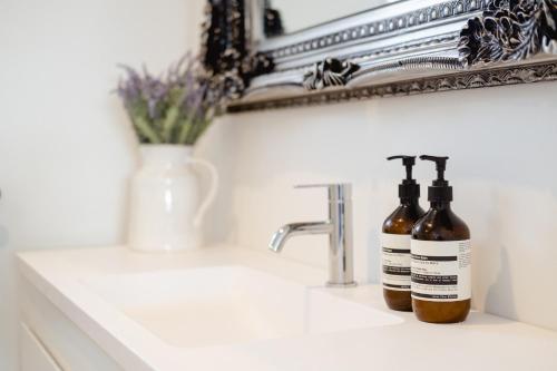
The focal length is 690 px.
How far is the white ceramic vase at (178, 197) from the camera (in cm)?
142.9
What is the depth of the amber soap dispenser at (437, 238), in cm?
80.8
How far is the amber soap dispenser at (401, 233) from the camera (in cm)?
90.0
